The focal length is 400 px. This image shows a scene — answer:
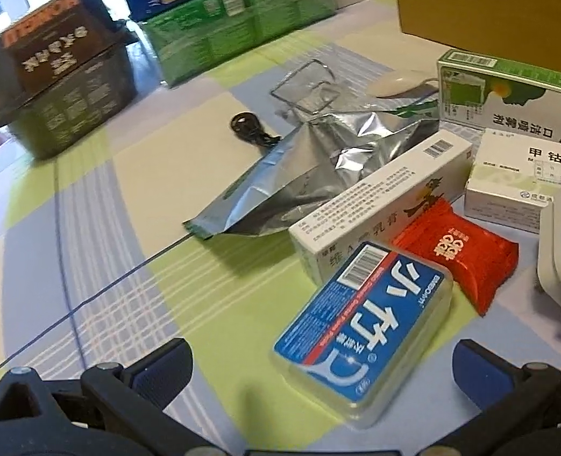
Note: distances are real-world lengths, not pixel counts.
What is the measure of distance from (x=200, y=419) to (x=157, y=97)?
0.393m

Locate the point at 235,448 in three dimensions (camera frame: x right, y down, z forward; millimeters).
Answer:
(-25, 107, 175)

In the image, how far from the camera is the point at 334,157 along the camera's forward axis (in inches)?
10.16

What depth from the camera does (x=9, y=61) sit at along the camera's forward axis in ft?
1.095

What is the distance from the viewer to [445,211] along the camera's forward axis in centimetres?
22.1

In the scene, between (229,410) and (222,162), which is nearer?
(229,410)

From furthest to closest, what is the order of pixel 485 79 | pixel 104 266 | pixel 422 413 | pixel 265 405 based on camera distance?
pixel 104 266
pixel 485 79
pixel 265 405
pixel 422 413

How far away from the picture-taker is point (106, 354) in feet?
0.764

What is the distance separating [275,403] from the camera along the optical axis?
7.38 inches

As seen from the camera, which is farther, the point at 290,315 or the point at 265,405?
the point at 290,315

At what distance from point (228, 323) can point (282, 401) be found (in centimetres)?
5.9

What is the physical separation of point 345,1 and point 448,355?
53.9cm

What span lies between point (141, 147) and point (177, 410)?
277 mm

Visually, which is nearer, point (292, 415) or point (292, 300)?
point (292, 415)

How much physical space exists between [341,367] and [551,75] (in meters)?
0.254

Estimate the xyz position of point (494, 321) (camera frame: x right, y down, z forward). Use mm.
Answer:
(110, 48, 183)

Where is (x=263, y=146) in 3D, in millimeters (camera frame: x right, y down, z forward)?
(-15, -66, 322)

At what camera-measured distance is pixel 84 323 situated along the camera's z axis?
0.254 metres

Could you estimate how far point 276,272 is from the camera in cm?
24.3

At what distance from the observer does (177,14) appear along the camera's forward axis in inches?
16.26

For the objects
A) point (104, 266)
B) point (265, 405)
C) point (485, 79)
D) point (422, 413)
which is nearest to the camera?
point (422, 413)

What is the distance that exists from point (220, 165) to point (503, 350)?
10.02 inches

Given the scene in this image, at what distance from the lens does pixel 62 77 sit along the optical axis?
1.245 ft
